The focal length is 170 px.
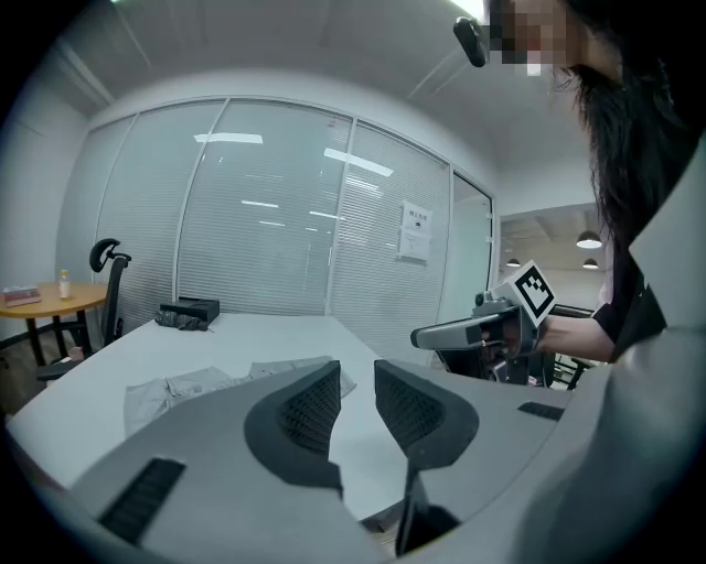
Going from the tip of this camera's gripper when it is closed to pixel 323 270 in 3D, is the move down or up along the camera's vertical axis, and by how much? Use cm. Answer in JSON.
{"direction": "up", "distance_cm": 12.8}

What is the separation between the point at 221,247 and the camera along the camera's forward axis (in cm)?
88.5

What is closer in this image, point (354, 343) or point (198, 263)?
point (354, 343)

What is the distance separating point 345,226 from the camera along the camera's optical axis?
1.133 metres

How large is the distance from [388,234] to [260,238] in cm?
91.2

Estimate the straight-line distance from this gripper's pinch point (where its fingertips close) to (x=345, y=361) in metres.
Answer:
0.500

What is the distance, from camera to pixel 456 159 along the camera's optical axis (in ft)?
4.728

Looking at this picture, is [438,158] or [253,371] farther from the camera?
[438,158]

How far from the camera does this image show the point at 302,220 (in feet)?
3.397

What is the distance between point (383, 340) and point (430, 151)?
6.001 ft

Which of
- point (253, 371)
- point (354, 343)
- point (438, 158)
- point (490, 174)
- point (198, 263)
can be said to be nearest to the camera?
point (253, 371)

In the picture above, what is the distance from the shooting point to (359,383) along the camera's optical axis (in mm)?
435

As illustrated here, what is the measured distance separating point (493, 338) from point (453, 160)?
211.7 cm

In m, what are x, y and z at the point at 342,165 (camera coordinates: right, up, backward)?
(-0.081, 0.854, -1.080)

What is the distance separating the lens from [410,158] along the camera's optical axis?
1259mm

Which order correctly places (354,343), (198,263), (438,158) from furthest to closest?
(438,158)
(198,263)
(354,343)

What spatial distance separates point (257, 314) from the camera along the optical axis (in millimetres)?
901

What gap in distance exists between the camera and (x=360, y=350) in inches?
25.71

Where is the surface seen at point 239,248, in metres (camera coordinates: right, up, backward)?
(-0.718, 0.210, -0.925)

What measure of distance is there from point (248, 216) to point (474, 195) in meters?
2.344

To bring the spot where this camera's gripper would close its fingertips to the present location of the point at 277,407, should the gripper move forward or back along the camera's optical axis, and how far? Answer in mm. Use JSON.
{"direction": "back", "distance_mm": 52}

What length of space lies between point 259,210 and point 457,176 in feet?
6.455

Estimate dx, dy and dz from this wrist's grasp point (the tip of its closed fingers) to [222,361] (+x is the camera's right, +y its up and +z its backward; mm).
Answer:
(-407, -192, -291)

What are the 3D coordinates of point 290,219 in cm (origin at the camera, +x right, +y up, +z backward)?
(-40.9, 40.3, -100.9)

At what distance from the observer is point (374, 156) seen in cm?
115.2

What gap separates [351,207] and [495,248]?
6.513 feet

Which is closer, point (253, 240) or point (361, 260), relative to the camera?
point (253, 240)
